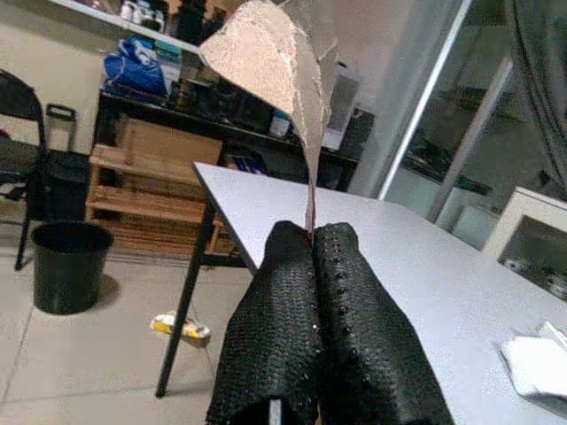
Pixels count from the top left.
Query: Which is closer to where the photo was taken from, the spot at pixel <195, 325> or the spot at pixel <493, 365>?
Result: The spot at pixel <493, 365>.
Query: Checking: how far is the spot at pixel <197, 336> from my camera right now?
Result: 45.4 inches.
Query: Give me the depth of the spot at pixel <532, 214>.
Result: 41.9 inches.
